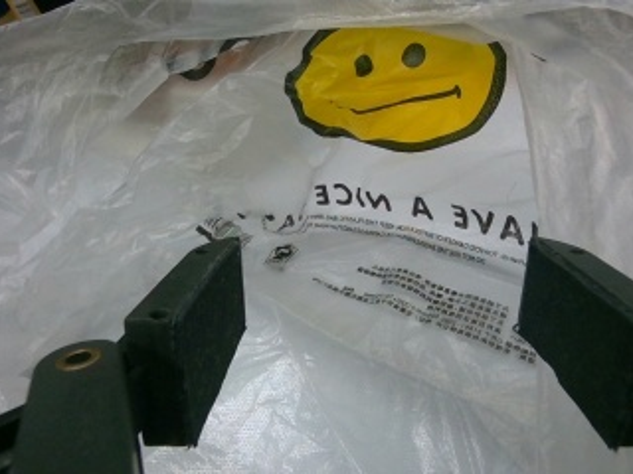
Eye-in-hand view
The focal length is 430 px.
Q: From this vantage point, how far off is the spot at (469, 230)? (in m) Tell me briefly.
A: Estimated at 0.224 m.
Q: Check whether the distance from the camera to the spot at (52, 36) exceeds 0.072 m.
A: Yep.
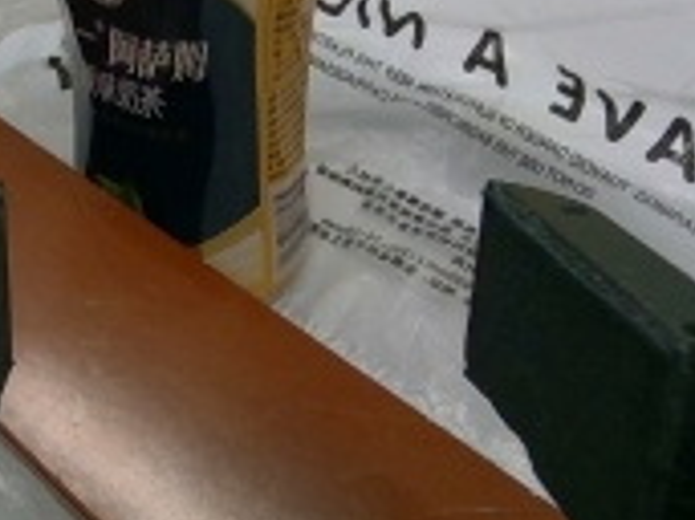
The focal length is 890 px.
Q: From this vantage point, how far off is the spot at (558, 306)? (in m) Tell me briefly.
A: Estimated at 0.092 m.
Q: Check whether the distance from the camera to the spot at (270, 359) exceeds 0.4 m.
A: Nope.
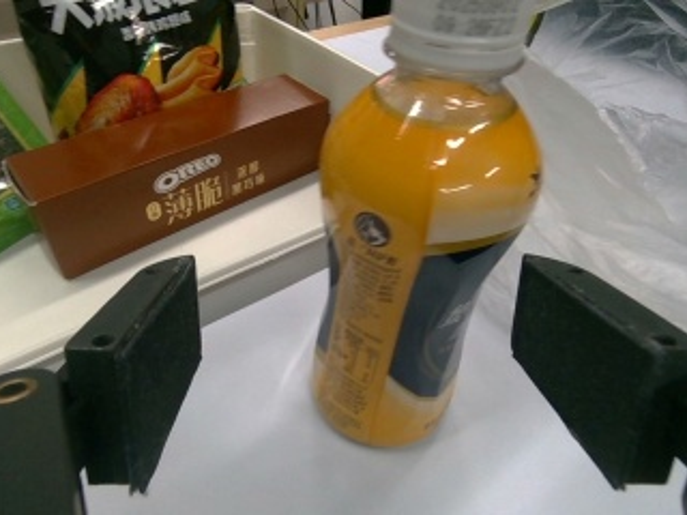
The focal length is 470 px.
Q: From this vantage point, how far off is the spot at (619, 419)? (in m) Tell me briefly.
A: Estimated at 0.075 m.
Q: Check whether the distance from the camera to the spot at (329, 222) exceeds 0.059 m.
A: Yep.
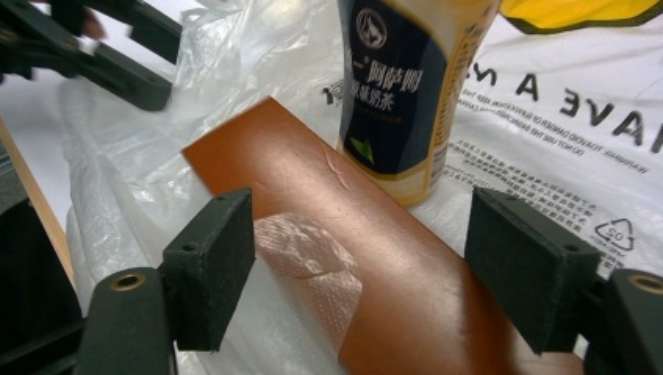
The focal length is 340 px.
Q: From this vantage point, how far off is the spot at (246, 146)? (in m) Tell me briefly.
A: Estimated at 0.151 m.
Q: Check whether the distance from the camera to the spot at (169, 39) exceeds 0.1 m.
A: Yep.
